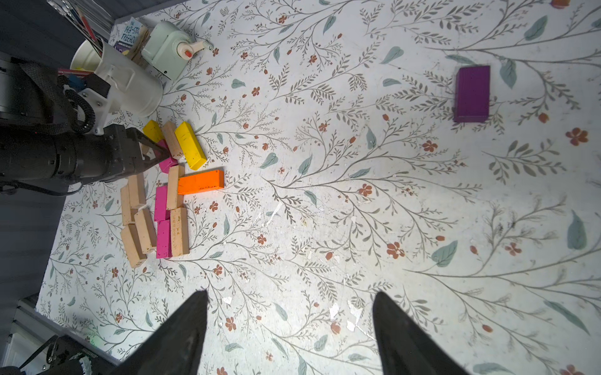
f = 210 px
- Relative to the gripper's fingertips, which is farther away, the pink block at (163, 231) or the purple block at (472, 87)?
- The pink block.
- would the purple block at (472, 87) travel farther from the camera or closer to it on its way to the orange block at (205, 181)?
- Farther.
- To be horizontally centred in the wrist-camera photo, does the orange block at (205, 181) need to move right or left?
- Right.
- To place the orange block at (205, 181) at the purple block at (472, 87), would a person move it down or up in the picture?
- Up.
